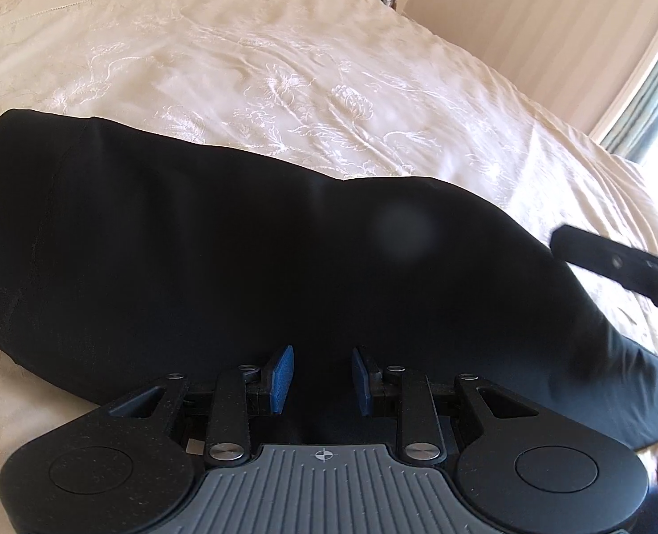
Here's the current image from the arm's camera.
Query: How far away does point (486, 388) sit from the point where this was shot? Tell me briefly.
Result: Point (486, 388) appears at a camera distance of 3.3 inches.
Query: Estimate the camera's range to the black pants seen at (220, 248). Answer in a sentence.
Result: The camera is separated from the black pants seen at (220, 248) by 5.9 inches.
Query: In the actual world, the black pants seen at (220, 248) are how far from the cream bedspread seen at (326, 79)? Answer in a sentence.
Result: Measured in 3D, the distance from the black pants seen at (220, 248) to the cream bedspread seen at (326, 79) is 10.8 inches.
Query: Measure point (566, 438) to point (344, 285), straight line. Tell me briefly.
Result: Between point (566, 438) and point (344, 285), the distance is 4.8 inches.
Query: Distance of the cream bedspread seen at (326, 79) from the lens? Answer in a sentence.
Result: In camera coordinates, the cream bedspread seen at (326, 79) has a depth of 13.0 inches.
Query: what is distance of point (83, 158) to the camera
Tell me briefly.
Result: Point (83, 158) sits 5.6 inches from the camera.
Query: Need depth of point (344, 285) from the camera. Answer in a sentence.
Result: By my estimate, point (344, 285) is 6.3 inches from the camera.
